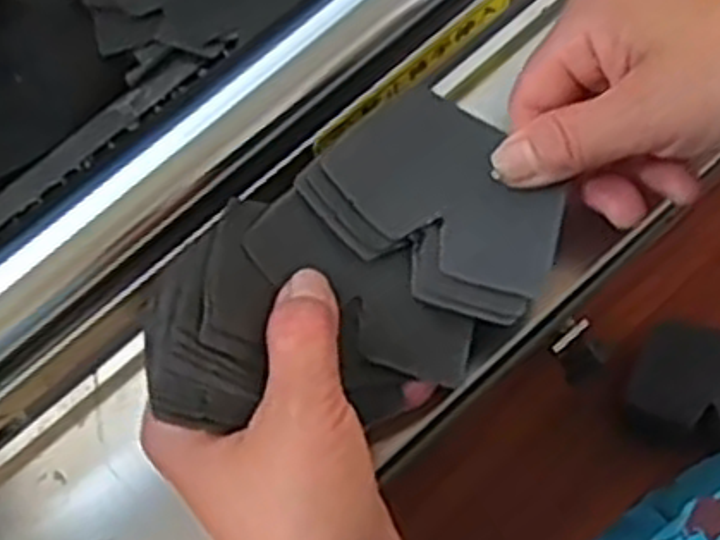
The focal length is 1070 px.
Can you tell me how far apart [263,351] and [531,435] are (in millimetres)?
303

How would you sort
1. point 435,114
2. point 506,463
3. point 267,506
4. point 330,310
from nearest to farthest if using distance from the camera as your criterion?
point 267,506 → point 330,310 → point 435,114 → point 506,463

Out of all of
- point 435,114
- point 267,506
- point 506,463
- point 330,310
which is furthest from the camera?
point 506,463

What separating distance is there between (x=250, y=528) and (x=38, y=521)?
0.392 feet

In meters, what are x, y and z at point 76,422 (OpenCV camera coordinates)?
(-0.106, 0.057, 0.407)

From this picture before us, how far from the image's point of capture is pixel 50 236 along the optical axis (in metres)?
0.393

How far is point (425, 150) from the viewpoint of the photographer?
37.8cm

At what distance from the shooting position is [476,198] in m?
0.368

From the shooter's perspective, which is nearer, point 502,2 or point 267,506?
point 267,506

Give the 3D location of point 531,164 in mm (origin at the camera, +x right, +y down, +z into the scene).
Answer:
(58, -36, 361)

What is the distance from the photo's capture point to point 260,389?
0.331m

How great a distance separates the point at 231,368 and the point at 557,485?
12.91 inches

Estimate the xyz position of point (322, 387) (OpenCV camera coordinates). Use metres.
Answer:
(-0.011, 0.035, 0.322)

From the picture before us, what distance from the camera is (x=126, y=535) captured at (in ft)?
1.297

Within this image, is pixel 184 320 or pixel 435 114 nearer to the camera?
pixel 184 320

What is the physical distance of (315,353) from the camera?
32.8 cm

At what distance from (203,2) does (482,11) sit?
0.152 meters

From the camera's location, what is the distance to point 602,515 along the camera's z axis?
1.948 feet

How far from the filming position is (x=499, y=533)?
0.631 meters

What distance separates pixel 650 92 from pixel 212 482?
7.17 inches

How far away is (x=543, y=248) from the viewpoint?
362 millimetres

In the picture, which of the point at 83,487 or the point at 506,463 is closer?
the point at 83,487

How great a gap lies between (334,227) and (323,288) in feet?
0.080
